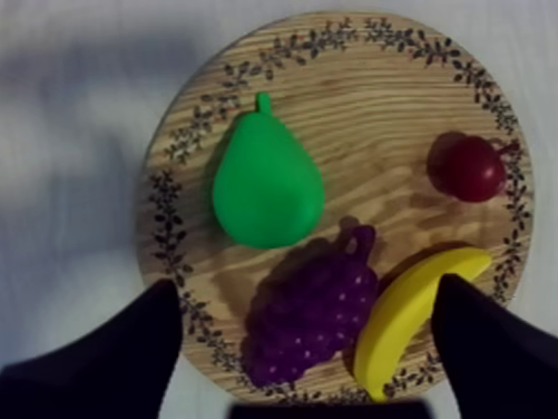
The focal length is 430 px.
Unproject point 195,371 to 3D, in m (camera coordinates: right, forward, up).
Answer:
(-0.068, 0.323, -0.129)

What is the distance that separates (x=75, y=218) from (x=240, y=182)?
0.131 meters

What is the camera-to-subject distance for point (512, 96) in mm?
335

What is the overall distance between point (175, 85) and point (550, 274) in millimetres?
390

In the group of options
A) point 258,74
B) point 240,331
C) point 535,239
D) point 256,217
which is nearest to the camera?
point 256,217

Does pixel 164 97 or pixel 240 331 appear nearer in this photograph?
pixel 164 97

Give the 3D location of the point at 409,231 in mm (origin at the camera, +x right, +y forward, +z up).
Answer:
(103, 333, -17)

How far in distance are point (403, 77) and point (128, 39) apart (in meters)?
0.205

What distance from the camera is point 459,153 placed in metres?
0.298

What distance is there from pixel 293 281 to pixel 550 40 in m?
0.334

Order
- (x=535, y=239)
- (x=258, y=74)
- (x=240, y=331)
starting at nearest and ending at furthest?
(x=258, y=74) → (x=240, y=331) → (x=535, y=239)

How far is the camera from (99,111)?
28.0 cm

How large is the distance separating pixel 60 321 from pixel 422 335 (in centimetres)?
30.0

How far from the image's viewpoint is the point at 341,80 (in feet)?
0.983

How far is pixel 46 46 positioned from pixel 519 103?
39.3 cm

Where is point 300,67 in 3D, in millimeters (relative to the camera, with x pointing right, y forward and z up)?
(14, 290, 99)

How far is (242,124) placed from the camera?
0.275 metres

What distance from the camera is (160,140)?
11.04 inches

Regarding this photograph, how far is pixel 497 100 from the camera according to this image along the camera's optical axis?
32.0 centimetres

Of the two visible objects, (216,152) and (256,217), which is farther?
(216,152)

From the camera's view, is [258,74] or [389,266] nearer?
[258,74]

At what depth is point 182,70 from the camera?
286 millimetres

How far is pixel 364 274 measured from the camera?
10.90 inches
